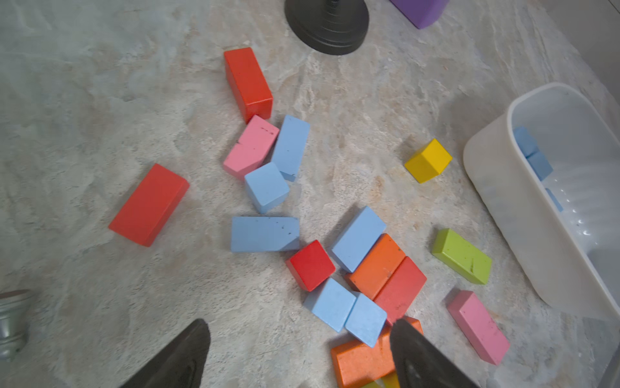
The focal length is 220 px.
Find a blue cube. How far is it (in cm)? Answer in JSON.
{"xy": [330, 301], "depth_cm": 17.2}
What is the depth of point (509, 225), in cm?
24.5
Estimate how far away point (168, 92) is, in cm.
21.3
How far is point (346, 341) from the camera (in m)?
0.194
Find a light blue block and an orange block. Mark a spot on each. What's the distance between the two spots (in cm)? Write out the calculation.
Light blue block: at (257, 233), depth ~ 18.6 cm
Orange block: at (366, 280), depth ~ 19.7 cm
Difference across the image ~ 10.6 cm
Depth difference = 19.7 - 18.6 = 1.1 cm
Total distance = sqrt(difference across the image**2 + depth difference**2) = sqrt(10.6**2 + 1.1**2) = 10.7 cm
